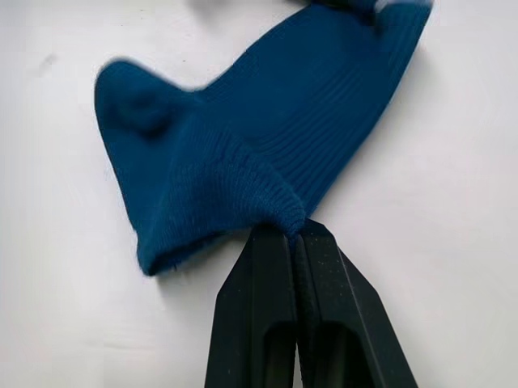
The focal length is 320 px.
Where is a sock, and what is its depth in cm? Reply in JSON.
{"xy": [245, 151], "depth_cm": 10.5}
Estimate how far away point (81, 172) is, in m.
0.12
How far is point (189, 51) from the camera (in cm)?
15.6
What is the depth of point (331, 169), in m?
0.12
